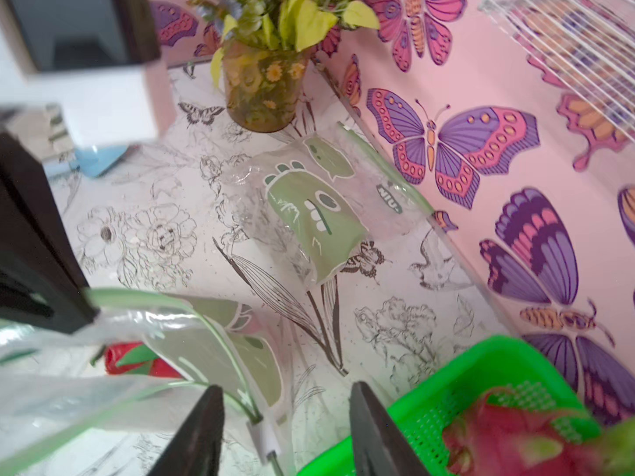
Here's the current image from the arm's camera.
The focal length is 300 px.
Question: In gripper coordinates, how is the red dragon fruit at [515, 462] offset from the fingertips (centimeters)?
Answer: right by 23.5 centimetres / down by 24.6 centimetres / forward by 11.4 centimetres

